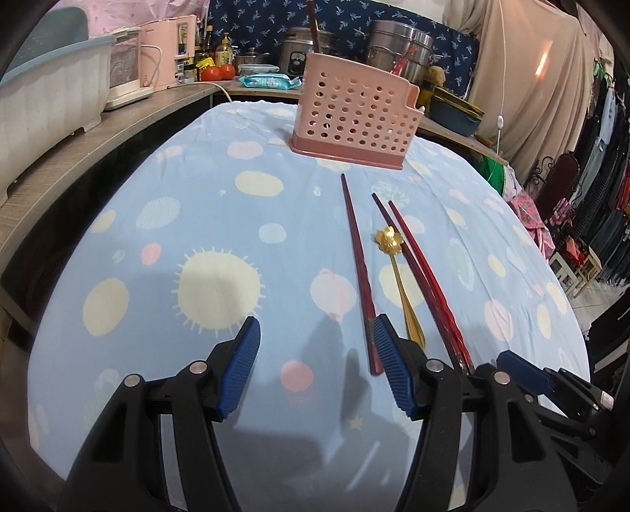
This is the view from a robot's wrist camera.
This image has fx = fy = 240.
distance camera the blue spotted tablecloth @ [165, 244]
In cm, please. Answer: 17.1 cm.
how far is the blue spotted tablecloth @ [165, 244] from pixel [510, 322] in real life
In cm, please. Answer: 33.3 cm.
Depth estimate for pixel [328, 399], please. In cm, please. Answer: 12.2 cm.
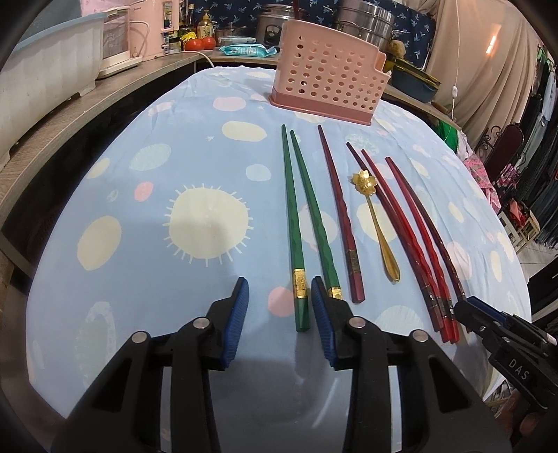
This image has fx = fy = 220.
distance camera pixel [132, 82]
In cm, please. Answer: 24.5 cm.
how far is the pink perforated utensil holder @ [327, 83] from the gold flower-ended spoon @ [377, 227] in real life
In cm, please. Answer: 23.4 cm.
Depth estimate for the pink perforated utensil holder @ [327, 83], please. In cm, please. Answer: 26.5 cm.
